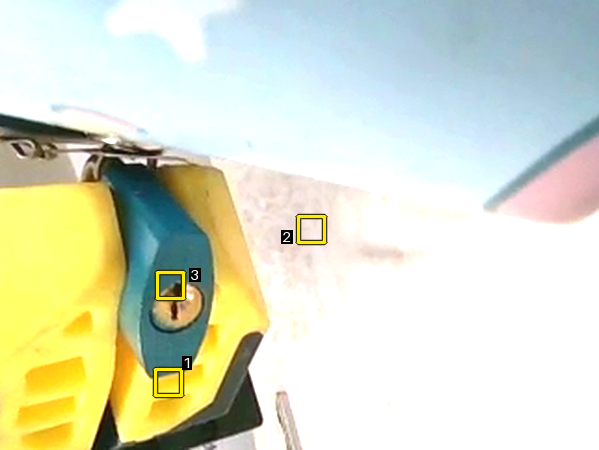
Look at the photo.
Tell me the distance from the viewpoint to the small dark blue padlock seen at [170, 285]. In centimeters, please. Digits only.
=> 11.6
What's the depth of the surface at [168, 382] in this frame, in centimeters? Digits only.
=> 14.1
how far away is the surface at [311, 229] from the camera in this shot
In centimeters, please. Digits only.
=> 38.9
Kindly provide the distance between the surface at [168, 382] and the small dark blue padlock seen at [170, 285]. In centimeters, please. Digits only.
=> 3.3
